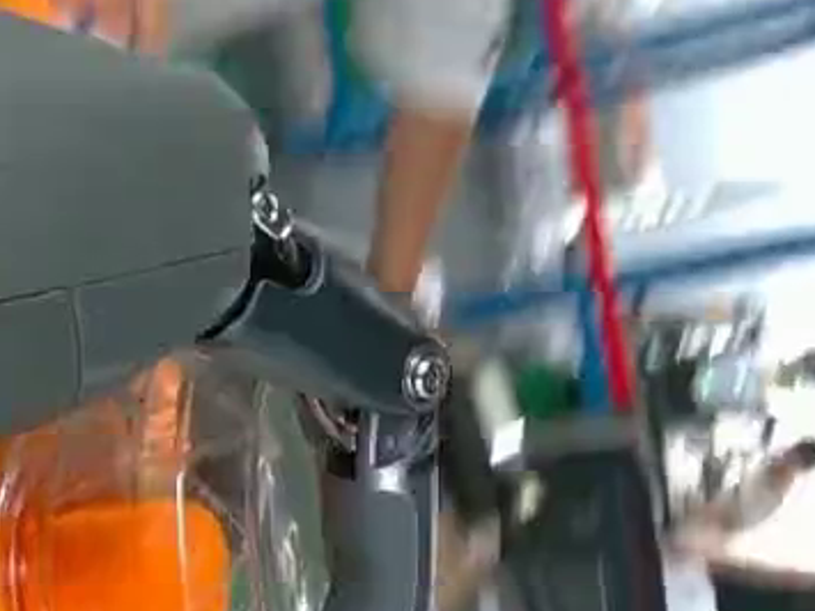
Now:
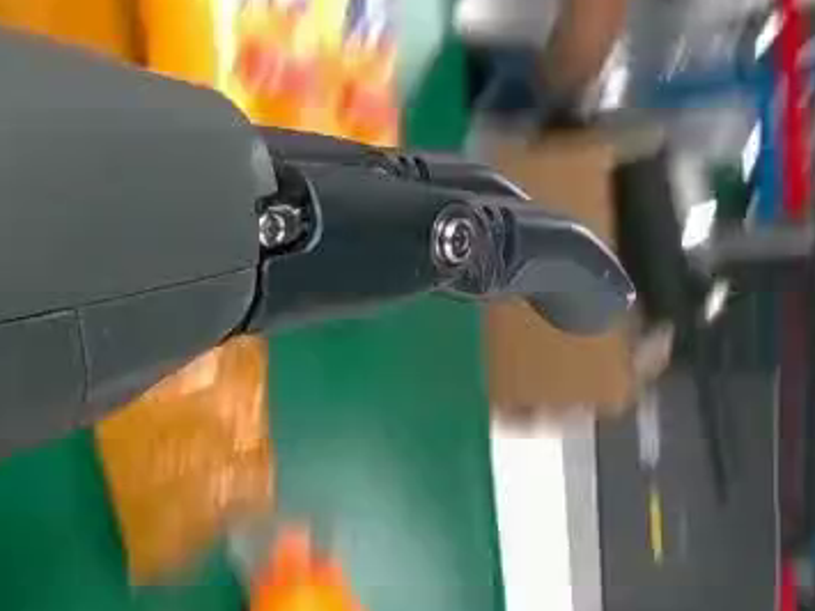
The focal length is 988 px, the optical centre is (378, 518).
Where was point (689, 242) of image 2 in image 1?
[499, 454]
